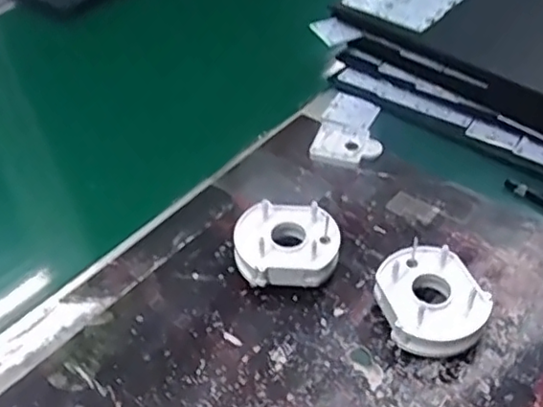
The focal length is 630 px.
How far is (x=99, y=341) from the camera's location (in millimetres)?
402

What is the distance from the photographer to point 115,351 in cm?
39.6

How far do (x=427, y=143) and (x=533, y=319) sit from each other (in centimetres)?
19.1

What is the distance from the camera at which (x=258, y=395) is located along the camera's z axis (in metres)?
0.373

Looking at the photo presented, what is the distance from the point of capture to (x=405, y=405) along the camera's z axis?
36.3 cm

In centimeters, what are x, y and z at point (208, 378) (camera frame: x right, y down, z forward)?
(-3.8, 10.6, 38.0)

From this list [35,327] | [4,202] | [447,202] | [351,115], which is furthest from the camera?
[4,202]

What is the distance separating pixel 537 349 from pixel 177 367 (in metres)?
0.224

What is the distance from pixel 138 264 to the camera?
0.448 meters

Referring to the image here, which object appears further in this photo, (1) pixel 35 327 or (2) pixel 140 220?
(2) pixel 140 220

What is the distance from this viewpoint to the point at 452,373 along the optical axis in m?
0.377

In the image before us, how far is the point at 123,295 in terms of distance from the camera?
0.429m

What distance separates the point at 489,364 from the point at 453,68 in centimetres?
26.9

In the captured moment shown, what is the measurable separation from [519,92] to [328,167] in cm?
16.5

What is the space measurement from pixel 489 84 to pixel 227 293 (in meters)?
0.284

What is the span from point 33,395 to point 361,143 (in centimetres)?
31.4

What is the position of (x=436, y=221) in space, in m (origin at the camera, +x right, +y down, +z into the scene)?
(0.124, 0.014, 0.472)

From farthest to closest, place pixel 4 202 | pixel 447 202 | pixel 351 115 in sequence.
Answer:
pixel 4 202 > pixel 351 115 > pixel 447 202

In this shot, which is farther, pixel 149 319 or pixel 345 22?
pixel 345 22

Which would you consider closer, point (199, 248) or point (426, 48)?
point (199, 248)

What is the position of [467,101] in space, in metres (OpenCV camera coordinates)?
(0.171, -0.089, 0.547)

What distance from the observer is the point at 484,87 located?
529 millimetres

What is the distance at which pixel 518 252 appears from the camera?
0.439 m
